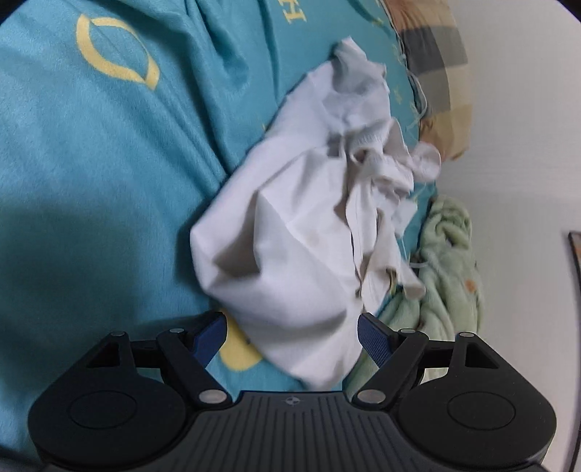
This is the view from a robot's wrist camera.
The spot at (483, 97) vs the spot at (88, 305): is the first one farther from the camera? yes
From this vantage point, how far off is the spot at (133, 308)? 118 mm
Of the spot at (362, 27) and the spot at (160, 252), is the latter farther from the camera? no
